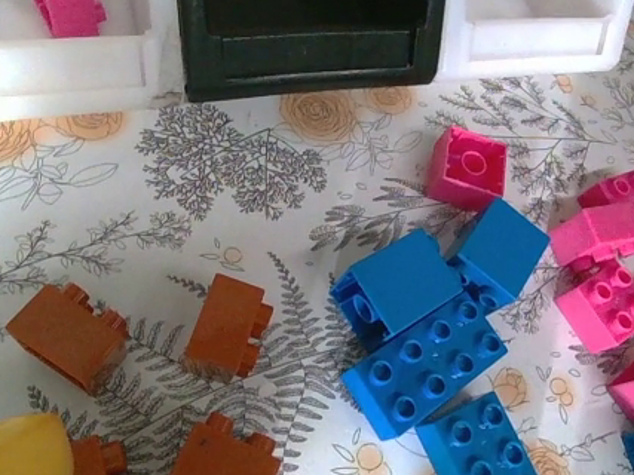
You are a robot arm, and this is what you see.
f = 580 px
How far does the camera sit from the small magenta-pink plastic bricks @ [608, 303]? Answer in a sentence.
The small magenta-pink plastic bricks @ [608, 303] sit about 10.4 inches away.
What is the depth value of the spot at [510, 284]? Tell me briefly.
Depth: 9.5 inches.
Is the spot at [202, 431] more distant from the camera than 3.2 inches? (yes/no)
Yes
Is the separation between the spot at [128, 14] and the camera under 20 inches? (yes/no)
Yes
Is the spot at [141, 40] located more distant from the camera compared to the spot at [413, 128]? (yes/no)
No
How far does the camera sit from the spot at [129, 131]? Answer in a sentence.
I'd estimate 10.3 inches.
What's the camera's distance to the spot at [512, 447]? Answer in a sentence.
I'd say 8.8 inches.
